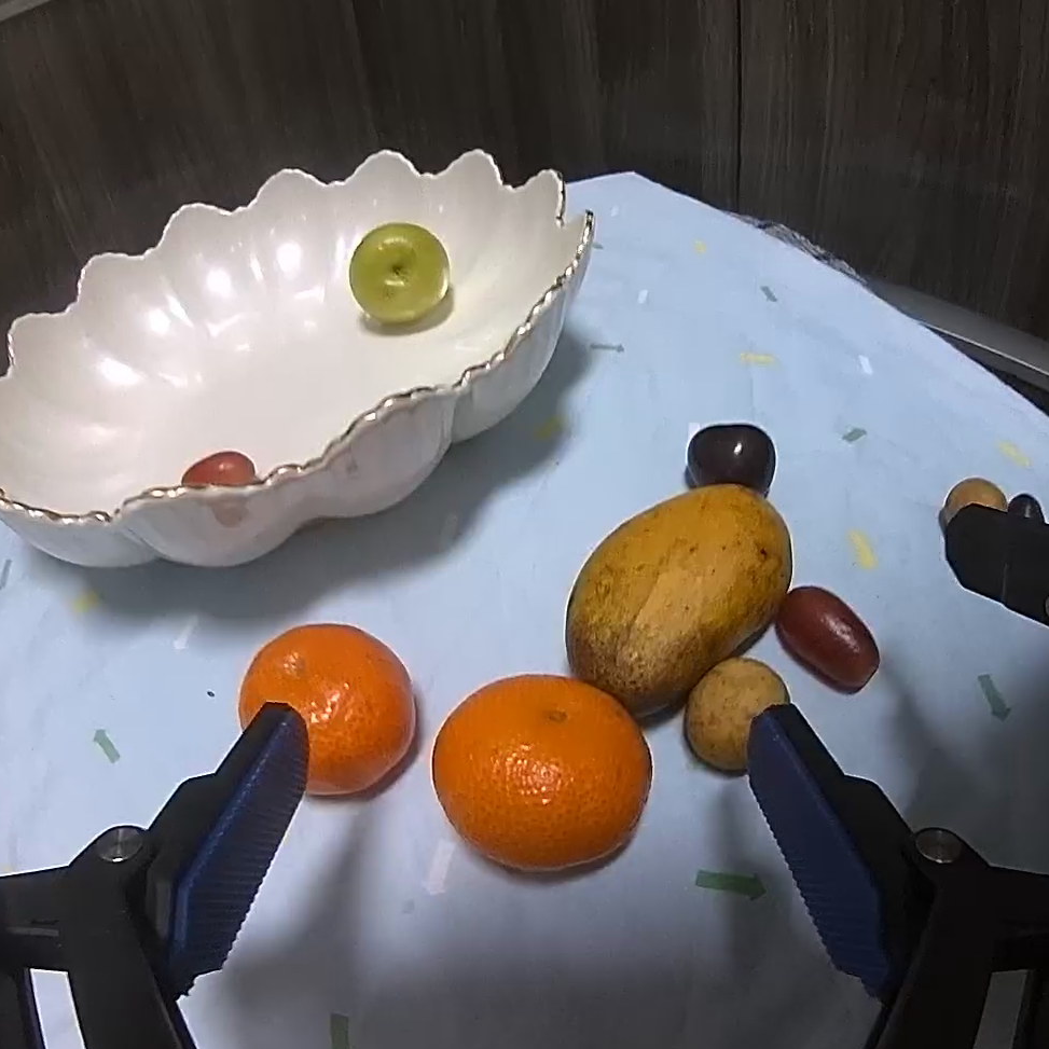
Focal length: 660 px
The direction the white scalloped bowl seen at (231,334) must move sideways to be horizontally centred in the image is right.
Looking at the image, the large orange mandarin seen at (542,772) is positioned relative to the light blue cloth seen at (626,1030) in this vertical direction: up.
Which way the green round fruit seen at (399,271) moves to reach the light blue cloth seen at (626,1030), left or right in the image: right.
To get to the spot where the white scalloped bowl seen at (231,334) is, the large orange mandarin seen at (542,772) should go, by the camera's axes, 164 mm left, 156 mm up and 202 mm forward.
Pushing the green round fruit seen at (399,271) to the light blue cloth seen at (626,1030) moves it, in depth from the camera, closer
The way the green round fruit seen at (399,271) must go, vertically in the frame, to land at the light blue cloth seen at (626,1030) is down.
